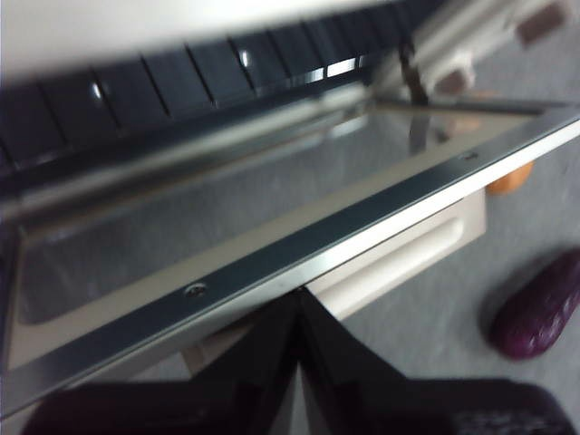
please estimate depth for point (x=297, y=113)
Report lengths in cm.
About 33.0 centimetres
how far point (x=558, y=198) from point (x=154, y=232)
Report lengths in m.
About 0.392 metres
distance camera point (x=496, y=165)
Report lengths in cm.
About 15.3 centimetres
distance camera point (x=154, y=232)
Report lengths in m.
About 0.289 metres
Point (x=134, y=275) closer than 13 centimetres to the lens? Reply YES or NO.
NO
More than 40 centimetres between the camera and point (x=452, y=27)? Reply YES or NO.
NO
